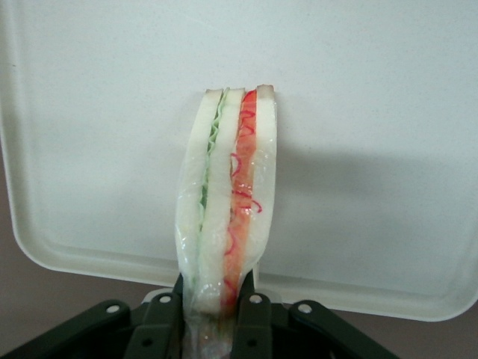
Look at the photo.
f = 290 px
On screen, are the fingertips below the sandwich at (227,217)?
Yes.
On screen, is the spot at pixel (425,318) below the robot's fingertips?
Yes.
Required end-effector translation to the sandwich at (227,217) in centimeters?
0.6 cm to the right, 4.2 cm up and 2.6 cm back in the hand's frame.
